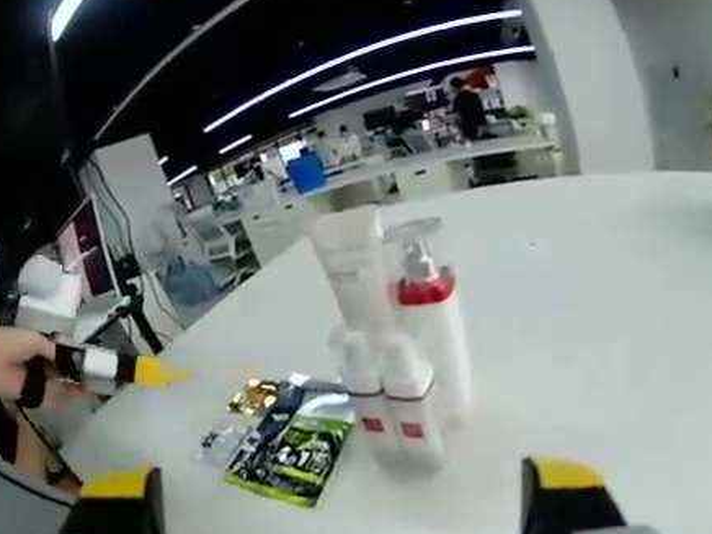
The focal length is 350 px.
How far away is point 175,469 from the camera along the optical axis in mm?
290

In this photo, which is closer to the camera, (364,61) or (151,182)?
(151,182)

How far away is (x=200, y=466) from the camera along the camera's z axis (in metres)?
0.29

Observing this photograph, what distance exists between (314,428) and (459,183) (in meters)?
2.62

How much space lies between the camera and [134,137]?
150.22 inches

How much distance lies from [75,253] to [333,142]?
4999 mm

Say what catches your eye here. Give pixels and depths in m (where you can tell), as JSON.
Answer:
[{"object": "white table", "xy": [637, 350]}, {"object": "tall tube", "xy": [350, 271], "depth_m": 0.247}, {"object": "red band", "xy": [427, 293]}]

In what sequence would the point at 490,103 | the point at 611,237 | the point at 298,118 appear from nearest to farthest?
the point at 611,237, the point at 490,103, the point at 298,118

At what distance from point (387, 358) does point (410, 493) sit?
0.11m

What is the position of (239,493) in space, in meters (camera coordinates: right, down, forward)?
(-0.105, 0.201, 0.244)

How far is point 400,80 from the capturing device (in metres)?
4.88

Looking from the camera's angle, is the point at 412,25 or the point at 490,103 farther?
the point at 490,103

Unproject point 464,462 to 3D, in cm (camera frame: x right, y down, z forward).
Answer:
(8.4, 14.4, 21.7)

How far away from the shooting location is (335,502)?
21.6cm

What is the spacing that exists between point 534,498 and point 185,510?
1.029 ft

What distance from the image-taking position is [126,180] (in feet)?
12.11

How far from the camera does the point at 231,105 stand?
4453 millimetres

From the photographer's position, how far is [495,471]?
0.20m
